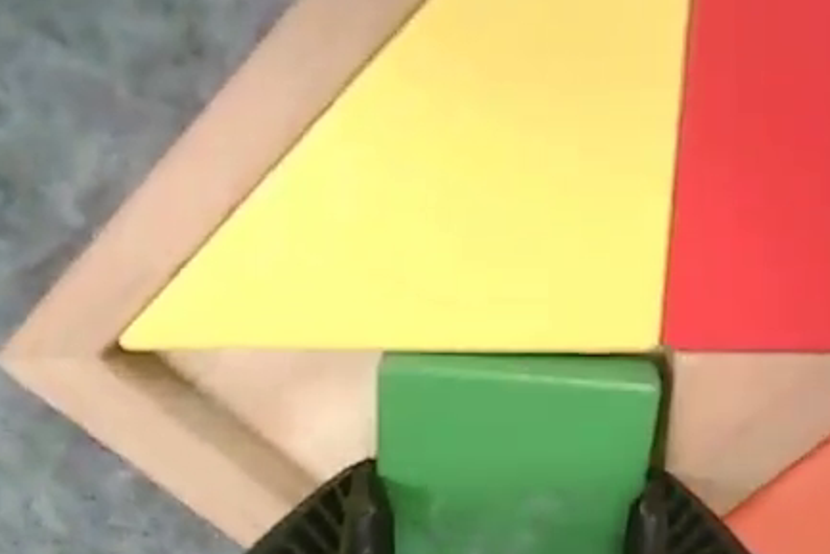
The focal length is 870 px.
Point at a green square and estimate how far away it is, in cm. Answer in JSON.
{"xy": [510, 455], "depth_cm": 12.3}
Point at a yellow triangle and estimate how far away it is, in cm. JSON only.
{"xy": [476, 198], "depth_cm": 11.8}
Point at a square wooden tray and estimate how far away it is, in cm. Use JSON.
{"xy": [238, 432], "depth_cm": 13.3}
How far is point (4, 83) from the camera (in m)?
0.11
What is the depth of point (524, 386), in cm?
12.1
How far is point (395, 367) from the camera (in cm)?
12.3
